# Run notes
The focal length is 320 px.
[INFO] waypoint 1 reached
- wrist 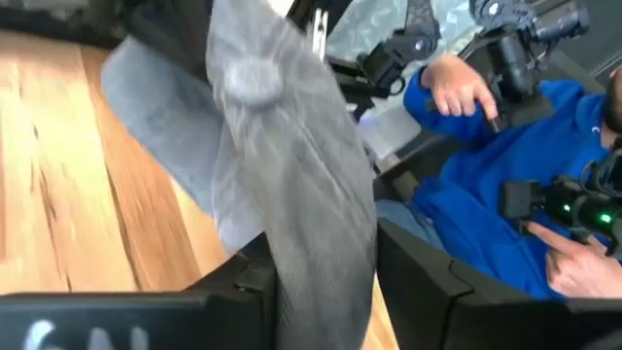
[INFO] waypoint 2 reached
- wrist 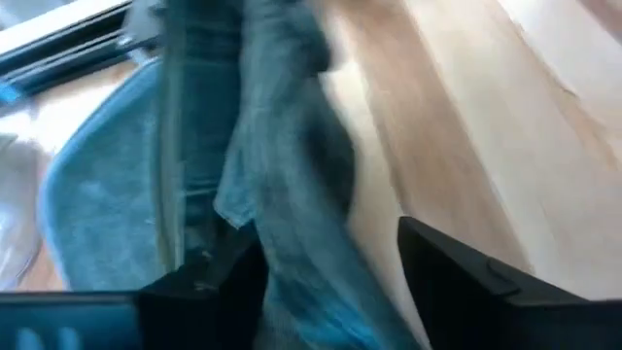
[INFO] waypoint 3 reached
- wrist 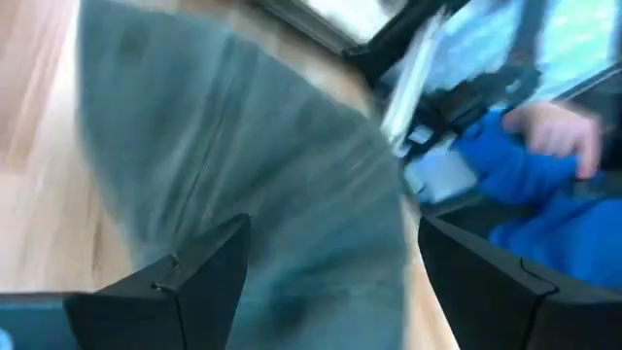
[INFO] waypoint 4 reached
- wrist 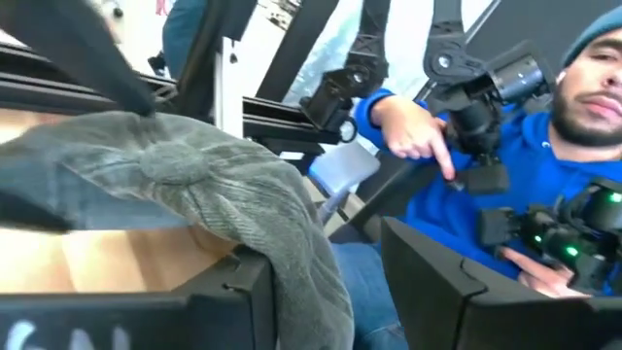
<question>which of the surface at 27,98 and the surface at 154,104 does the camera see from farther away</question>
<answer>surface at 27,98</answer>
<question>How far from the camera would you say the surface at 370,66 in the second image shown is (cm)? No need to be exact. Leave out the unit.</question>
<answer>22</answer>
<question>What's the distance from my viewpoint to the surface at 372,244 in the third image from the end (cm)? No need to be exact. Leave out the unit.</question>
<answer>16</answer>
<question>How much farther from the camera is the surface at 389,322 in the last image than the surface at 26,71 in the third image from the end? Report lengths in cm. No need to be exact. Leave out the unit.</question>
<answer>22</answer>
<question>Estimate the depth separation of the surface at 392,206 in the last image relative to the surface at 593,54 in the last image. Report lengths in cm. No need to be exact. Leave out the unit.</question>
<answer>39</answer>
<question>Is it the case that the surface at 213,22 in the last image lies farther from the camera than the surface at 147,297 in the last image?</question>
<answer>yes</answer>
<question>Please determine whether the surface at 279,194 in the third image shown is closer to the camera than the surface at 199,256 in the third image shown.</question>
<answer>no</answer>
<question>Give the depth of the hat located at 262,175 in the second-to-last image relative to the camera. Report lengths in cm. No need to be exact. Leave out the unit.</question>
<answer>13</answer>
